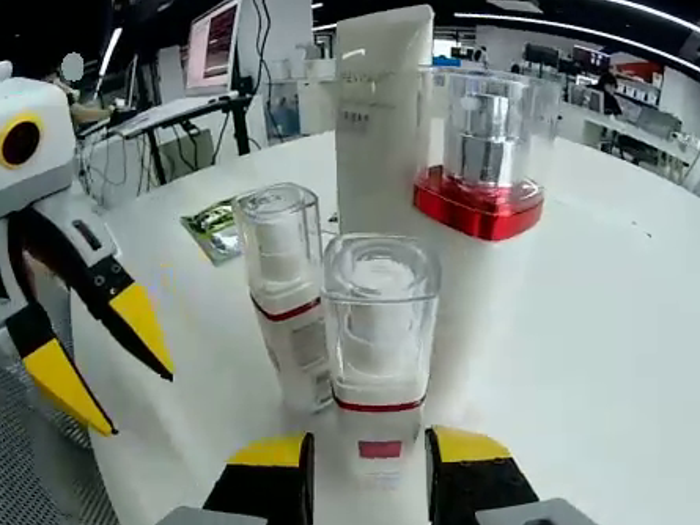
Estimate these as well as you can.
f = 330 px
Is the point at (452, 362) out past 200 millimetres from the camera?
No.

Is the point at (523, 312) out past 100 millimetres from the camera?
Yes.

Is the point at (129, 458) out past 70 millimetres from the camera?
Yes.

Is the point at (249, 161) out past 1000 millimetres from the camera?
No.

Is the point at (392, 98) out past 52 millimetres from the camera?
Yes.

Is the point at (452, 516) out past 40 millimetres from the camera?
Yes.

